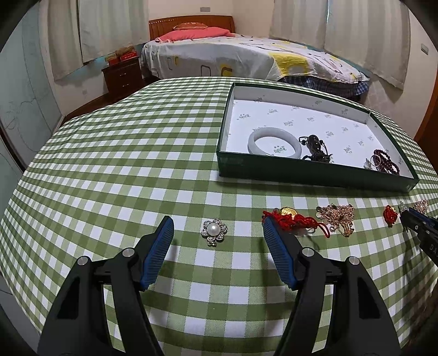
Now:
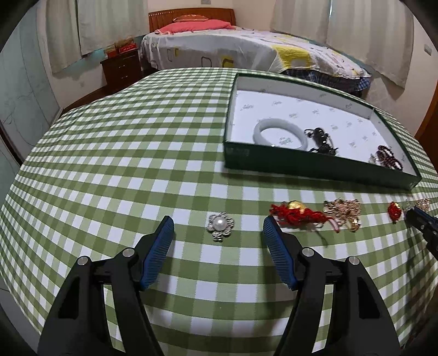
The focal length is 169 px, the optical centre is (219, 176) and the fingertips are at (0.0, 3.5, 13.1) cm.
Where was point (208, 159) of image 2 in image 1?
[204, 168]
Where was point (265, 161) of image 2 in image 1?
[259, 170]
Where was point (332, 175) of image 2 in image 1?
[325, 182]
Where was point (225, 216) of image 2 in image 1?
[219, 222]
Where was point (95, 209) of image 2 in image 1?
[97, 215]
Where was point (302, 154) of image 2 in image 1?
[295, 162]
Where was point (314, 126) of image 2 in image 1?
[309, 133]
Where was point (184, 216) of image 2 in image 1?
[180, 222]
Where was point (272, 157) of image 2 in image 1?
[265, 165]
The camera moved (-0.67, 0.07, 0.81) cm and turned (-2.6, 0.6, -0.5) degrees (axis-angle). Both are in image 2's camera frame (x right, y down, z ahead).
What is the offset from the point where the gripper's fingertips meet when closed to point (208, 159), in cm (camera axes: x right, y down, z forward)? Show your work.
Same point in image 1: (204, 168)
Lens distortion: small
Without the rotation = (204, 168) rotated by (2.6, -0.6, 0.5) degrees = (202, 160)
Parallax in x = 202 - 208 = -6 px, too small to triangulate
Depth ≈ 17.7 cm
Right of the camera = (x - centre x) * depth / focal length = (208 - 219) * 17.7 / 169 = -1.2 cm
Down from the camera = (y - centre y) * depth / focal length = (159 - 176) * 17.7 / 169 = -1.8 cm
Offset = (right, down, depth) - fingertips = (-1.2, -1.8, 17.7) - (0.0, 3.5, 13.1) = (-1.2, -5.3, 4.6) cm
If I closed now, would that point be between the fingertips? no
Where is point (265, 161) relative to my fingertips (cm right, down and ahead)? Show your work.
Same point in image 1: (259, 170)
Lens distortion: small
Without the rotation = (259, 170) rotated by (2.6, -0.6, 0.5) degrees = (257, 163)
Parallax in x = 257 - 265 = -8 px, too small to triangulate
Depth ≈ 15.2 cm
Right of the camera ≈ 4.3 cm
Down from the camera ≈ -1.4 cm
Offset = (right, down, depth) - fingertips = (4.3, -1.4, 15.2) - (0.0, 3.5, 13.1) = (4.3, -4.9, 2.1) cm
If I closed now, would that point be between the fingertips? no
